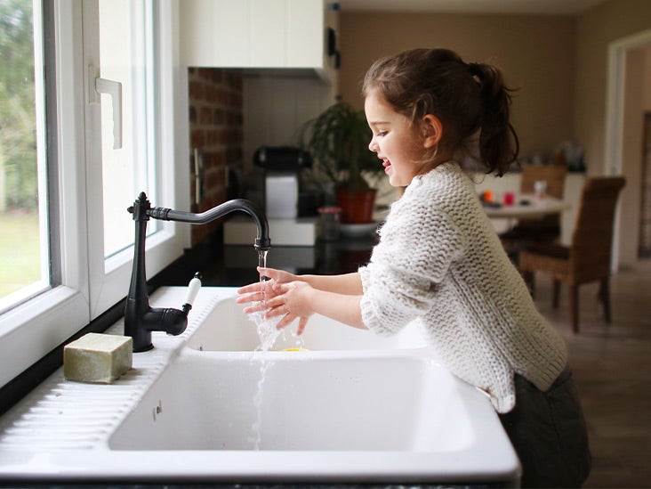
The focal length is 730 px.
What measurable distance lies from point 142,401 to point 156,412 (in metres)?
0.07

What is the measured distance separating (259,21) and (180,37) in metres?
0.23

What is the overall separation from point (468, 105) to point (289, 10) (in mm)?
1030

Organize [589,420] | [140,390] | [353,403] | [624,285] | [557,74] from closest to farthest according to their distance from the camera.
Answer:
[140,390] < [353,403] < [589,420] < [624,285] < [557,74]

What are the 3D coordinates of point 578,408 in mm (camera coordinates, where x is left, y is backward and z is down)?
(-413, -1186, 267)

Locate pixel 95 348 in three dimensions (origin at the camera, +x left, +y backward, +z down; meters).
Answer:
(0.34, -1.06, 0.15)

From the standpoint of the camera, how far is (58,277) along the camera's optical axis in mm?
1266

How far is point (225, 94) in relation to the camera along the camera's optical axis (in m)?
2.80

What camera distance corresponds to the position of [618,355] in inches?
163

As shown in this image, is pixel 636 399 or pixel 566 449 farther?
pixel 636 399

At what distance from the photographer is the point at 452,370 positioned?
1.14 m

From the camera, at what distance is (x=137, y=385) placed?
1.06m

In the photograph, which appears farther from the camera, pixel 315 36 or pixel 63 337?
pixel 315 36

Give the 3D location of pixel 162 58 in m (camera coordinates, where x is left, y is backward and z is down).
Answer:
(0.45, -2.00, -0.51)

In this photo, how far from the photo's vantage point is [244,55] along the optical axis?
2076 millimetres

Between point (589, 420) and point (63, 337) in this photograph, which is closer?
point (63, 337)

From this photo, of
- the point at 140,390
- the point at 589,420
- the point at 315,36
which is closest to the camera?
the point at 140,390

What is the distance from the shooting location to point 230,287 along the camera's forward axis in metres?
1.85

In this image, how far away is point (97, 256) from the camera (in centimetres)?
135

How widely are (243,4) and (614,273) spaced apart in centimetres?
546

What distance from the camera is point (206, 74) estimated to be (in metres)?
2.47

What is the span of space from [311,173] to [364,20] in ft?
15.6

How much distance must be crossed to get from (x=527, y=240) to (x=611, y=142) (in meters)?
1.91
